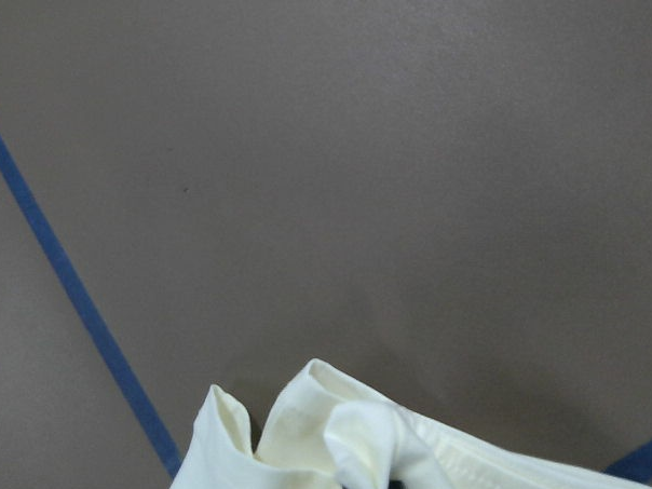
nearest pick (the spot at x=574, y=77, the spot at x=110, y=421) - the spot at x=574, y=77
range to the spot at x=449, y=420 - 181 millimeters
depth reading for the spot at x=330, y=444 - 168 millimeters
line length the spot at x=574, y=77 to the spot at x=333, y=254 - 110 millimeters
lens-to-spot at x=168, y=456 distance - 217 millimeters
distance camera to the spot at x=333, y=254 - 201 millimeters
